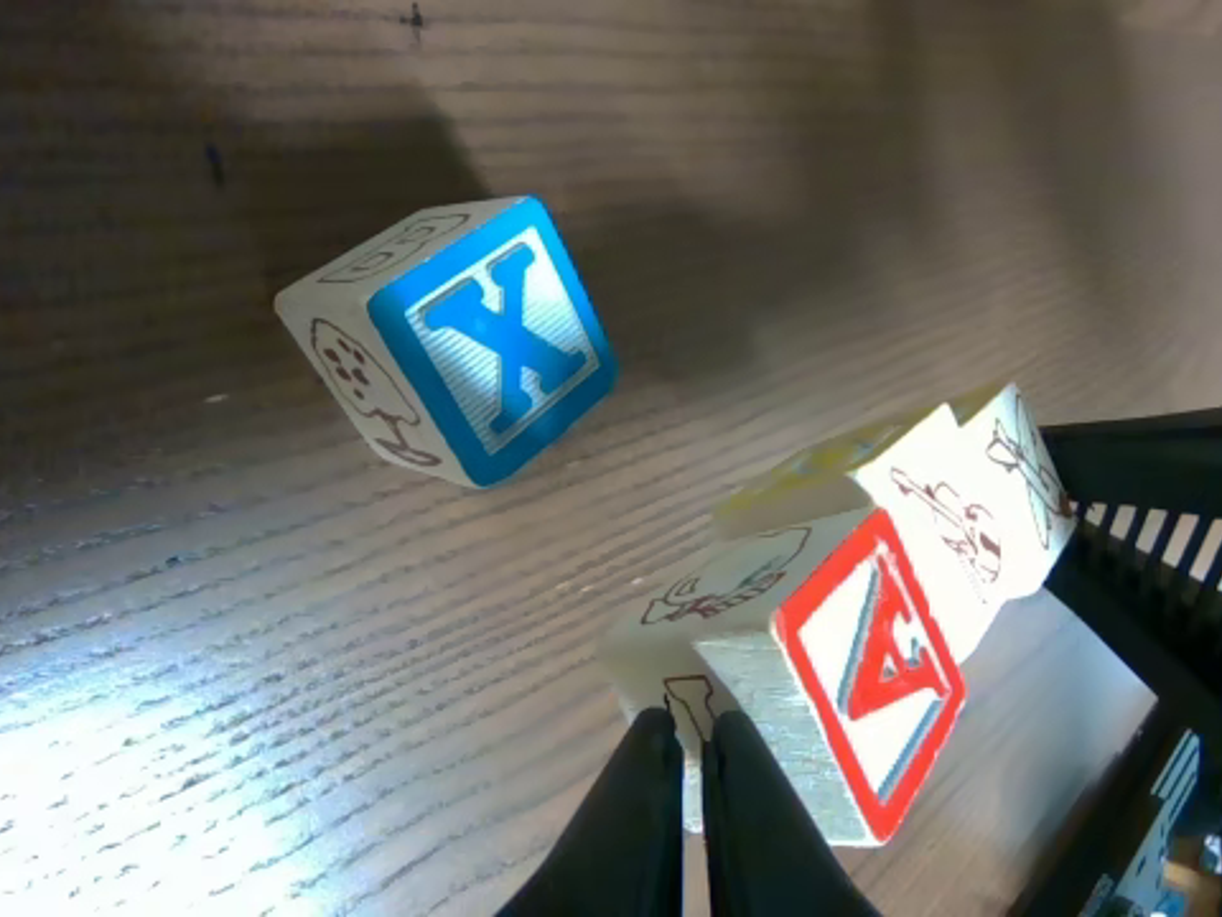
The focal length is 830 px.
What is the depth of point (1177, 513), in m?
0.138
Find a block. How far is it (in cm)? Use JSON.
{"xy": [444, 322], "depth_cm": 10.4}
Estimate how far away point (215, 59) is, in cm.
10.7
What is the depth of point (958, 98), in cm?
24.4
